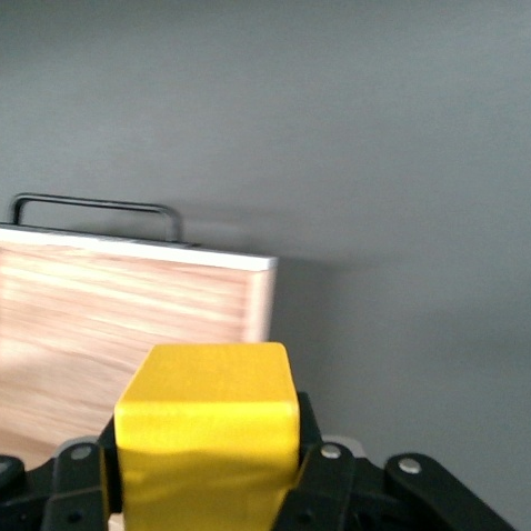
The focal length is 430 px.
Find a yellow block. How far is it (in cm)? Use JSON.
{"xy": [207, 417], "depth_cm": 11.9}
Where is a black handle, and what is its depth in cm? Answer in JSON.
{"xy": [174, 233], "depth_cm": 40.7}
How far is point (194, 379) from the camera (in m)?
0.137
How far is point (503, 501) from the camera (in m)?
0.485
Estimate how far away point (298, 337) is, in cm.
49.7
